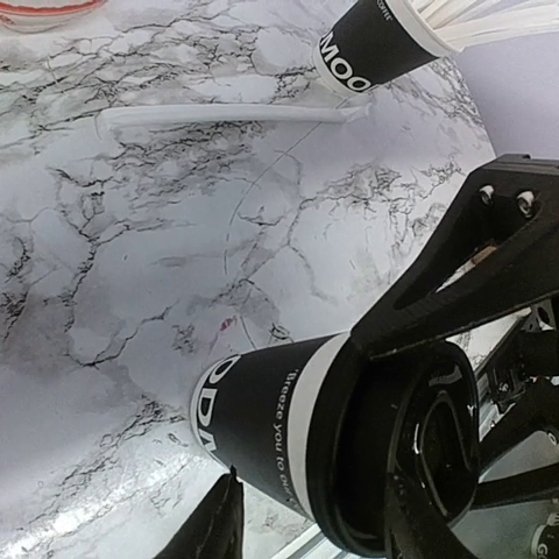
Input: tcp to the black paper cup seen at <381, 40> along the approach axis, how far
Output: 24.4 cm
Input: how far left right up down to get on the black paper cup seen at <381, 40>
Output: 5.1 cm to the right, 15.0 cm up
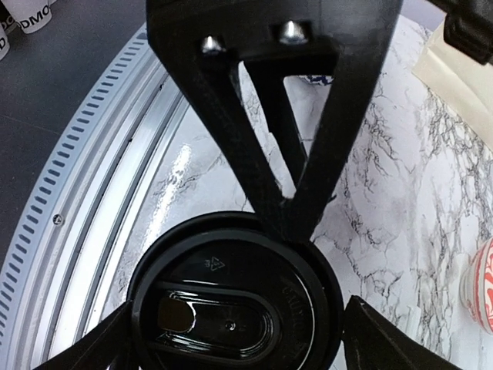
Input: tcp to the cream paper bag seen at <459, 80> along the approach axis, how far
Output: 24.7 cm
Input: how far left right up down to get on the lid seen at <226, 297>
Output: 0.6 cm to the left, 1.1 cm up
